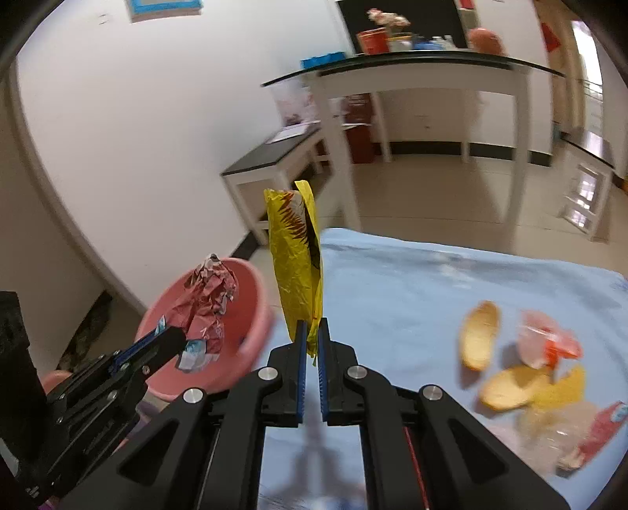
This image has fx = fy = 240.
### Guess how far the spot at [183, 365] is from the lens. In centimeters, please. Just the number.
13.9

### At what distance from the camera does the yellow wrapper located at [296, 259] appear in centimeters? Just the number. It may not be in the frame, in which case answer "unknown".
11.1

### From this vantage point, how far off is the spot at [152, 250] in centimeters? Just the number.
74.1

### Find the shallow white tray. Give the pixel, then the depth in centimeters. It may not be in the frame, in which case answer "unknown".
unknown

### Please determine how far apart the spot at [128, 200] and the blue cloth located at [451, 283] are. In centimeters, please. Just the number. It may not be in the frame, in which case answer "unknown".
91.1

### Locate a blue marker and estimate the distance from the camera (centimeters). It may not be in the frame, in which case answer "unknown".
unknown

